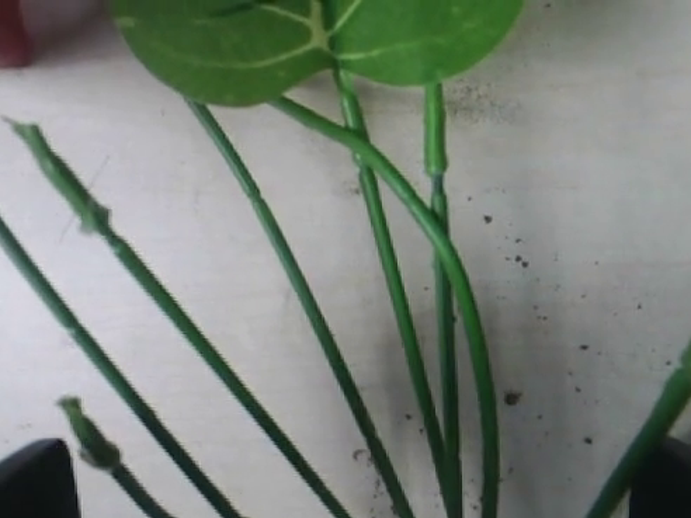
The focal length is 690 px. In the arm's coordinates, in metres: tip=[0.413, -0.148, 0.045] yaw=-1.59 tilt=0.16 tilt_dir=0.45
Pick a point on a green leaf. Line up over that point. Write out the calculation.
Green leaf: at (228, 52)
Spot straight below the gripper: (369, 382)
Gap right in the picture: about -0.021 m
Gap up in the picture: about 0.073 m
Picture right, in the arm's axes = (cos(yaw), sin(yaw)) = (cos(-1.59), sin(-1.59)) = (-0.019, -1.000)
Picture up, in the arm's axes = (-sin(yaw), cos(yaw)) = (1.000, -0.019)
Move = gap right * picture right + gap up * picture up = -0.021 * (-0.019, -1.000) + 0.073 * (1.000, -0.019) = (0.073, 0.020) m
Target = tip + move = (0.413, -0.148) + (0.073, 0.020) = (0.486, -0.128) m
Length of the move = sqrt(0.073^2 + 0.020^2) = 0.076 m
Already lined up (within 0.02 m)? 0.076 >= 0.02, so no
